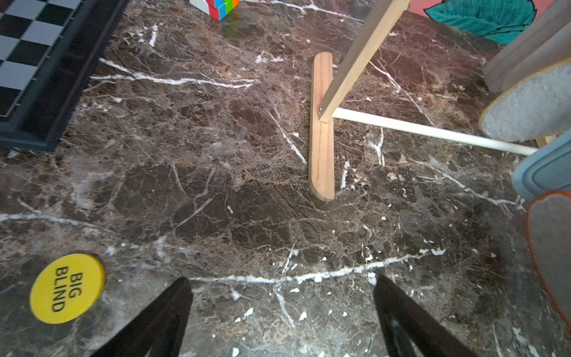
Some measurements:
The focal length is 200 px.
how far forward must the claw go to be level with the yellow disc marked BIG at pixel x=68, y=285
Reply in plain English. The along-axis distance from the fingertips to the yellow disc marked BIG at pixel x=68, y=285 works out to 50 mm.
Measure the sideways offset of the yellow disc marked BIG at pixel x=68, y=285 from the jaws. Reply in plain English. For the fingers to line up with the yellow disc marked BIG at pixel x=68, y=285, the hand should shift 182 mm to the left.
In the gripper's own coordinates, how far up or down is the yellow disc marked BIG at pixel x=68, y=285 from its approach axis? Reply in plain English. In the tool frame, the vertical correction needed to align with the yellow disc marked BIG at pixel x=68, y=285 is 70 mm down.
